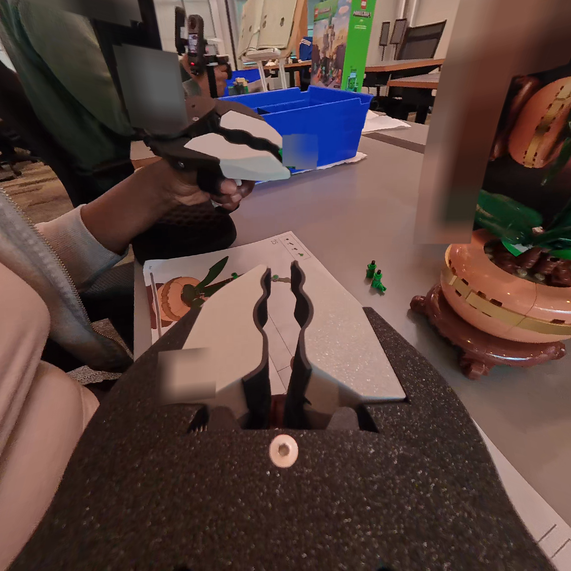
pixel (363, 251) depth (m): 0.274
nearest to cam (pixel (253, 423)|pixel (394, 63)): pixel (253, 423)
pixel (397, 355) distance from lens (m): 0.075
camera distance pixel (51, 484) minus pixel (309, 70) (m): -3.380
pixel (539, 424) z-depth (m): 0.142
